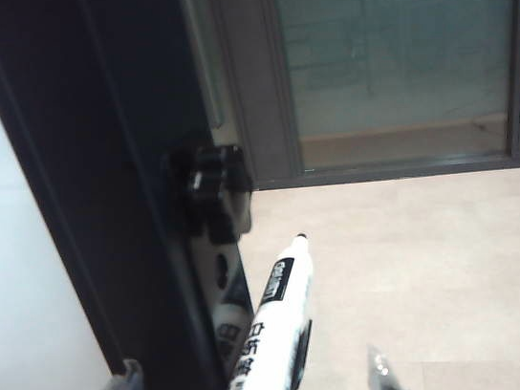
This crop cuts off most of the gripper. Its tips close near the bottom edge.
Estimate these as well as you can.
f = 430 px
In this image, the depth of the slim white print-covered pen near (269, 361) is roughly 10.8 centimeters.
